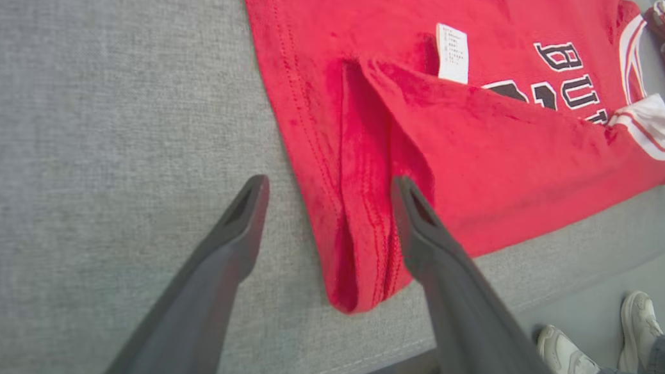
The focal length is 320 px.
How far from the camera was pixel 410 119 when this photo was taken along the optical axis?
0.533ft

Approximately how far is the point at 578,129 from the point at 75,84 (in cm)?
29.1

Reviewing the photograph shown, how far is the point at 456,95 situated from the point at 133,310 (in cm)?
18.2

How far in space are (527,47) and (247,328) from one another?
0.255 m

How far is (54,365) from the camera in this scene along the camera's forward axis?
0.329 ft

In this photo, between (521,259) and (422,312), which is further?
(521,259)

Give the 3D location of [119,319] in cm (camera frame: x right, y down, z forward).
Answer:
(-7.6, 4.7, 10.9)

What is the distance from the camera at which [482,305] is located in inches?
2.63

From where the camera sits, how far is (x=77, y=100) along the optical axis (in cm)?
10.5

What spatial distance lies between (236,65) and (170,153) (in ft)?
0.153

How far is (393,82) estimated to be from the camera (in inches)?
6.22

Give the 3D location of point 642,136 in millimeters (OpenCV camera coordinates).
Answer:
(250, -40, 252)

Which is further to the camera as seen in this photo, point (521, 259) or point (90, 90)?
point (521, 259)

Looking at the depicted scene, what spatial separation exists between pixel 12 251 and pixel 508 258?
24.3 centimetres

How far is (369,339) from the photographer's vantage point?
0.526ft

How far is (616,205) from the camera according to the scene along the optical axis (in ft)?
0.904

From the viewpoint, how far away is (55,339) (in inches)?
3.95

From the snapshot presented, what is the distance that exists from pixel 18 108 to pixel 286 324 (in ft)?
0.423

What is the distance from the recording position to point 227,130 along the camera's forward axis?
0.128 metres

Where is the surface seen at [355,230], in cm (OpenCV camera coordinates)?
(1.0, 2.0, 14.3)

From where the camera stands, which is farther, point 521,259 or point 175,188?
point 521,259

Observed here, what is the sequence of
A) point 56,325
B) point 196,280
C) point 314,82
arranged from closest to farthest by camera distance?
point 196,280, point 56,325, point 314,82

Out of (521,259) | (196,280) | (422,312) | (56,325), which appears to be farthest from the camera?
(521,259)
